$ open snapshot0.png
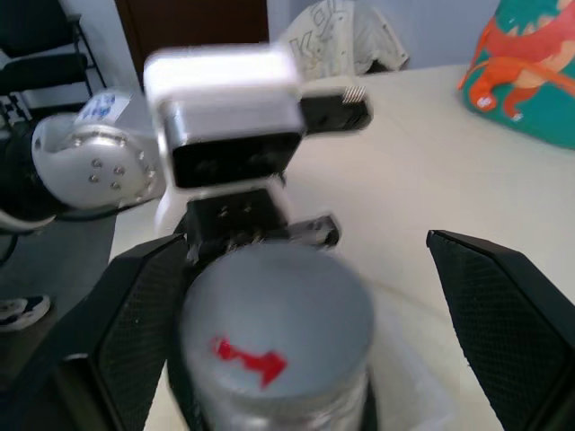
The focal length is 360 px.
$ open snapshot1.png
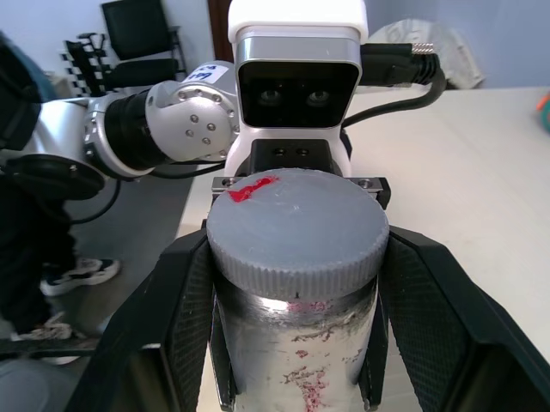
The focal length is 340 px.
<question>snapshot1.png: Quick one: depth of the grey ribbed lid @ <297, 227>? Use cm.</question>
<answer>The distance from the camera to the grey ribbed lid @ <297, 227> is 8.3 centimetres.</answer>
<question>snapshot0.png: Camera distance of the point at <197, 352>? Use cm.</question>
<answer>The photo places the point at <197, 352> at a depth of 7.7 centimetres.</answer>
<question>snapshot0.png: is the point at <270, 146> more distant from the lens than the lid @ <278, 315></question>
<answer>yes</answer>
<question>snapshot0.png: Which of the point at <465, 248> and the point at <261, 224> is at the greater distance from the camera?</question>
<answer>For the point at <465, 248> versus the point at <261, 224>, the deeper object is the point at <261, 224>.</answer>
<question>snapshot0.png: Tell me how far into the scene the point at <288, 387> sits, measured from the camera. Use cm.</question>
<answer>The range from the camera to the point at <288, 387> is 6.8 centimetres.</answer>
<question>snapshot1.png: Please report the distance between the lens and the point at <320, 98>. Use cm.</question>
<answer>The point at <320, 98> sits 12.7 centimetres from the camera.</answer>
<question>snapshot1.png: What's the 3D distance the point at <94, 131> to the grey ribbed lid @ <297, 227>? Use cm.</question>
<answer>The distance separating the point at <94, 131> and the grey ribbed lid @ <297, 227> is roughly 21.7 centimetres.</answer>
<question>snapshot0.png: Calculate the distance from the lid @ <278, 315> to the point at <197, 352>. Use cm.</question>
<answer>The real-world distance between the lid @ <278, 315> and the point at <197, 352> is approximately 1.9 centimetres.</answer>
